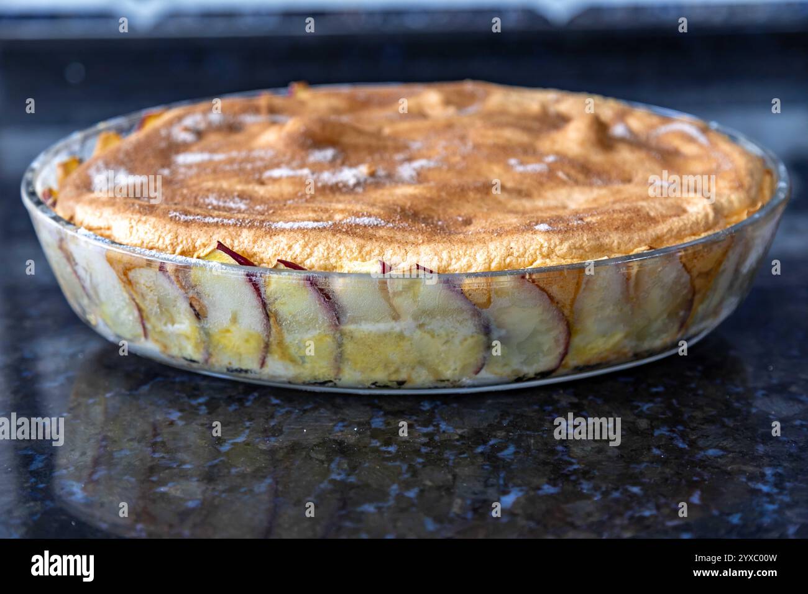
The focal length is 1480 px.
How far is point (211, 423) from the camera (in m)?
0.546
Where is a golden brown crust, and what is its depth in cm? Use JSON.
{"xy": [414, 179], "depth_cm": 63.2}
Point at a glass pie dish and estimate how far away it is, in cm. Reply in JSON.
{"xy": [395, 306], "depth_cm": 51.5}
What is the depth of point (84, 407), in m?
0.566
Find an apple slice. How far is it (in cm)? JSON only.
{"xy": [231, 313], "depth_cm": 53.2}
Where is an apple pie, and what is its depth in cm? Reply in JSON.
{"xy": [411, 234], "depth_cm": 55.2}
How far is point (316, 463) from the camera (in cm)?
52.0
